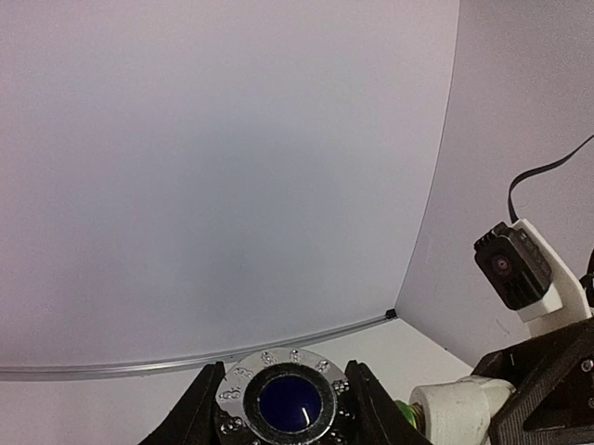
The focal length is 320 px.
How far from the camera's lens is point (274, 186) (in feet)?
1.704

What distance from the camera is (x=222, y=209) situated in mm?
485

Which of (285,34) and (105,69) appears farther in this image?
(285,34)

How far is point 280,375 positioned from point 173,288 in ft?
1.483

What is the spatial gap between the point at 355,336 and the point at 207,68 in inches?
23.98

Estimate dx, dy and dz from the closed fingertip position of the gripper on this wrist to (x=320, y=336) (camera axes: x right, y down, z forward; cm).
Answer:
(7.0, 21.7, 58.2)

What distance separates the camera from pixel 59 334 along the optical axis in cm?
39.2

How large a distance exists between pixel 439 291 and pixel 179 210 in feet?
2.090

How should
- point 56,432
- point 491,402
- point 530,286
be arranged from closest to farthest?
point 491,402 → point 530,286 → point 56,432

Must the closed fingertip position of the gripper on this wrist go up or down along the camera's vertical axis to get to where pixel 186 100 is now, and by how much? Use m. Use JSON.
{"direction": "up", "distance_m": 0.214}

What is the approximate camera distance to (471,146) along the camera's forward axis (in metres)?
0.654

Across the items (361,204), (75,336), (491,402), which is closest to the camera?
(491,402)

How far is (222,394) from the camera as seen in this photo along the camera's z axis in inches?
2.73

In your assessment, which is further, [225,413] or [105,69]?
[105,69]

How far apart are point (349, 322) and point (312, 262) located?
0.236m

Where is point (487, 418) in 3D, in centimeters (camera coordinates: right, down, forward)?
(8.5, 8.6, 9.7)

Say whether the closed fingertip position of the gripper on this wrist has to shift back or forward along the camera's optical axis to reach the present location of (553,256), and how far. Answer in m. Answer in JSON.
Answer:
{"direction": "forward", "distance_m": 0.056}

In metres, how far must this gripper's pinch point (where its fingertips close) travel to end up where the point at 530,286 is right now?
0.156

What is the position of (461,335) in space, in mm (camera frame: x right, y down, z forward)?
(416, 286, 649)

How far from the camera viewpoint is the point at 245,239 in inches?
20.58

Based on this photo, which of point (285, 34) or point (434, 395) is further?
point (285, 34)

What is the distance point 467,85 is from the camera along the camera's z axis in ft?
2.135

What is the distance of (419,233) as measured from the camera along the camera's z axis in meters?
0.786

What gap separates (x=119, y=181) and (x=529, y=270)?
45.5 centimetres

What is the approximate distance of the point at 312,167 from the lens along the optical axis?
21.52 inches

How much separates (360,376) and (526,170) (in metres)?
0.681

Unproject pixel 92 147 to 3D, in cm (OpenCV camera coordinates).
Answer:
(-26.1, -9.2, 35.7)
